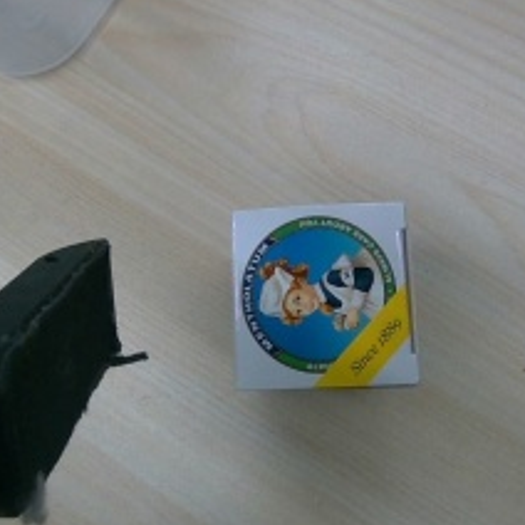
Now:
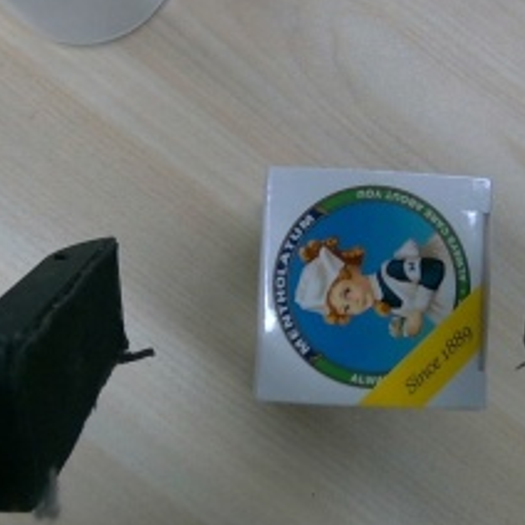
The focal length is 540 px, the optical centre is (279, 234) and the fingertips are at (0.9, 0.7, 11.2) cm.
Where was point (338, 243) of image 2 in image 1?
[288, 262]
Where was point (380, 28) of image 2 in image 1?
[337, 101]
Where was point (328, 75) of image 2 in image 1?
[299, 143]
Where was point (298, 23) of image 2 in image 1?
[271, 106]
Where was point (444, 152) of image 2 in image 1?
[401, 193]
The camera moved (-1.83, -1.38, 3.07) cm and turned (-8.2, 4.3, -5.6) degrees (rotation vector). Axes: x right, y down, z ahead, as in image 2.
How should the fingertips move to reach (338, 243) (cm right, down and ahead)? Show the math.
Match in image 1: (288, 262)
Lens distortion: small
Without the rotation = (288, 262) rotated by (8.2, -4.3, 5.6) degrees = (248, 183)
Disparity in x = 248 - 338 = -90 px
Pixels from centre = 248 - 279 = -31 px
Depth = (focal length * move right - pixels from centre * move ahead) / disparity = (540 * (-1.83) - (-31) * 3.07) / (-90) = (-988.2 - (-95.17)) / (-90) = -893.03 / (-90) = 9.9 cm
Right of the camera = (x - centre x) * depth / focal length = (338 - 279) * 9.9 / 540 = 1.1 cm
Down from the camera = (y - centre y) * depth / focal length = (243 - 234) * 9.9 / 540 = 0.2 cm
Offset = (right, down, depth) - fingertips = (1.1, 0.2, 9.9) - (0.9, 0.7, 11.2) = (0.2, -0.5, -1.3) cm
Between the fingers? yes
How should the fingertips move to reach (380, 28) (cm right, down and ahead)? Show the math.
Match in image 1: (337, 101)
Lens distortion: small
Without the rotation = (337, 101) rotated by (8.2, -4.3, 5.6) degrees = (315, 21)
Disparity in x = 315 - 380 = -65 px
Pixels from centre = 315 - 279 = 36 px
Depth = (focal length * move right - pixels from centre * move ahead) / disparity = (540 * (-1.83) - 36 * 3.07) / (-65) = (-988.2 - 110.52) / (-65) = -1098.72 / (-65) = 16.9 cm
Right of the camera = (x - centre x) * depth / focal length = (380 - 279) * 16.9 / 540 = 3.2 cm
Down from the camera = (y - centre y) * depth / focal length = (28 - 234) * 16.9 / 540 = -6.4 cm
Offset = (right, down, depth) - fingertips = (3.2, -6.4, 16.9) - (0.9, 0.7, 11.2) = (2.3, -7.1, 5.7) cm
Between the fingers? no
